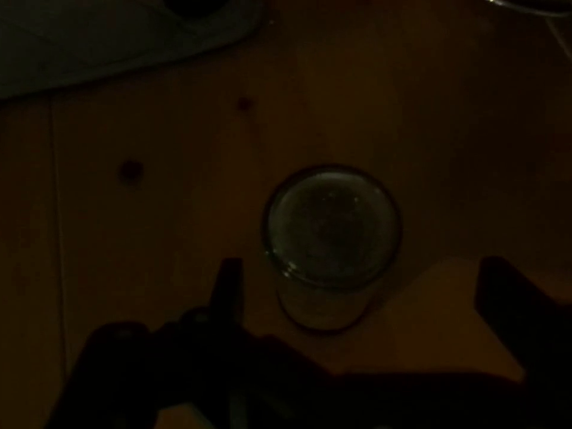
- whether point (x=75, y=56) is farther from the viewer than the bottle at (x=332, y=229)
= yes
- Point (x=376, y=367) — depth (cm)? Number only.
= 19.5
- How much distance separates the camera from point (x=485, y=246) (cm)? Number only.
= 21.0
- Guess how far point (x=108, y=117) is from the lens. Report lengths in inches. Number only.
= 10.0
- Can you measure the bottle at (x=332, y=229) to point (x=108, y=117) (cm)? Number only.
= 18.4
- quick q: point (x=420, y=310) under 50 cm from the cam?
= yes
